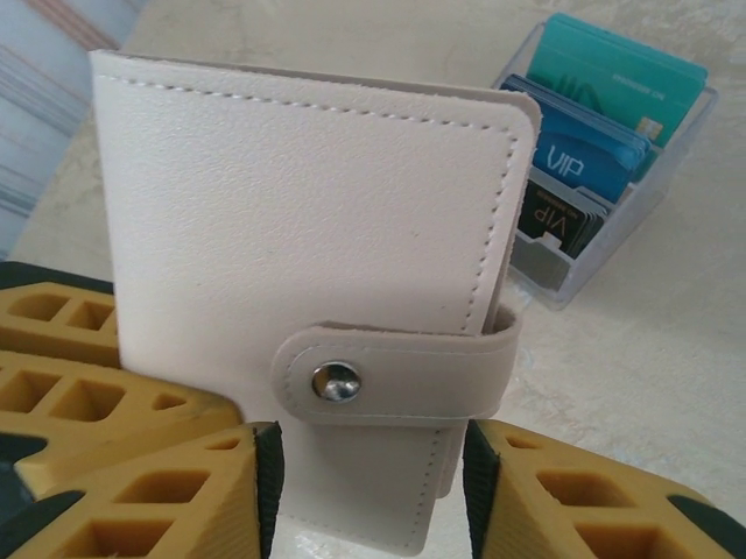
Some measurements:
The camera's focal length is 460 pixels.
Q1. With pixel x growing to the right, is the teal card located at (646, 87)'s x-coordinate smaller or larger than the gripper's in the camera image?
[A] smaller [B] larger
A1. B

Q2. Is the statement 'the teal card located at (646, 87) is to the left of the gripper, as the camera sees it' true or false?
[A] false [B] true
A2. A

